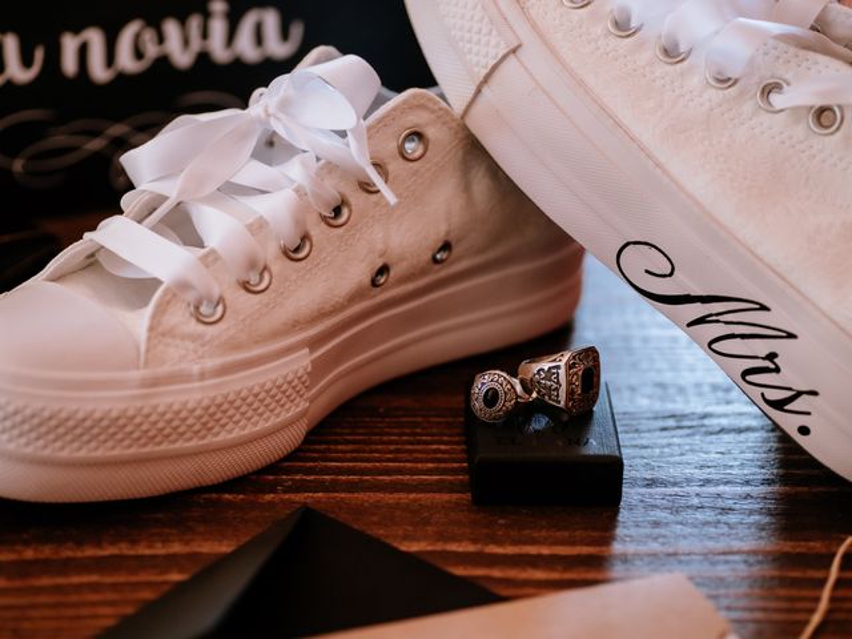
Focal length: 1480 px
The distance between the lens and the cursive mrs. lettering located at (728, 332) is 0.497 m.
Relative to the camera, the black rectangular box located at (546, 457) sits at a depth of 0.463 m.
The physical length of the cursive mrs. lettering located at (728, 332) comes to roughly 0.083 m.
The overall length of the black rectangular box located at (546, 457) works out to 0.048 m.
